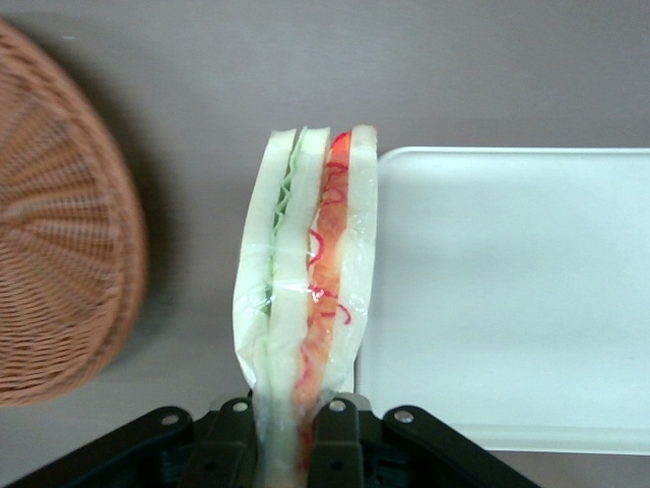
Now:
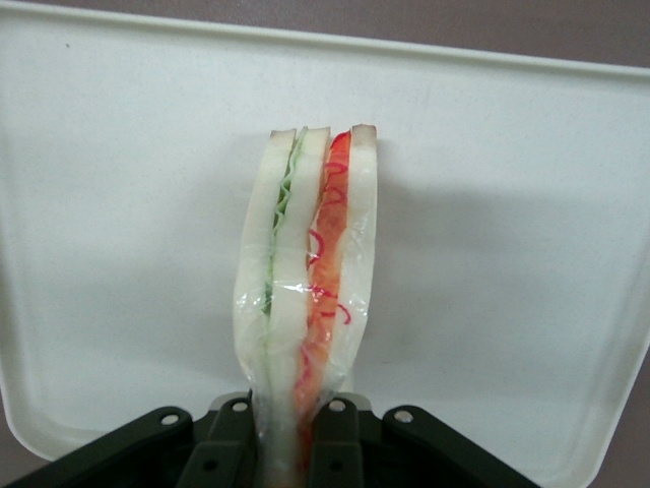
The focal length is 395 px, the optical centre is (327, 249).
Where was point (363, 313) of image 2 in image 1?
moved
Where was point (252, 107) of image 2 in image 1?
[557, 191]
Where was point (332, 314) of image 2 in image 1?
moved
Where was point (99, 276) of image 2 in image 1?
[430, 311]
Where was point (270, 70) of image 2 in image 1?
[572, 167]
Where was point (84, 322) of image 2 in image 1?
[414, 345]
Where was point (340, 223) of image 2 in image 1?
moved
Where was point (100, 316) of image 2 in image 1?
[426, 340]
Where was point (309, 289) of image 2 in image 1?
moved
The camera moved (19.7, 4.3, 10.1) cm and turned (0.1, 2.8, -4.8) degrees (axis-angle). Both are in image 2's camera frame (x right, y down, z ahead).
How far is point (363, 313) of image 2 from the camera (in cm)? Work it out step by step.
Match in image 1: it moved, so can't triangulate
Estimated depth ≈ 13.0 cm
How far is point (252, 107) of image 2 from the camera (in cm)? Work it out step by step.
Match in image 1: (557, 191)
Lens distortion: small
With the camera's turn undone = (557, 191) rotated by (-0.1, -2.8, 4.8) degrees = (536, 211)
Shift in x = 536 - 252 = 284 px
Pixels from centre = 536 - 327 = 209 px
Depth = (focal length * move right - pixels from centre * move ahead) / shift = (395 * 19.7 - 209 * 10.1) / 284 = (7781.5 - 2110.9) / 284 = 5670.6 / 284 = 20.0 cm
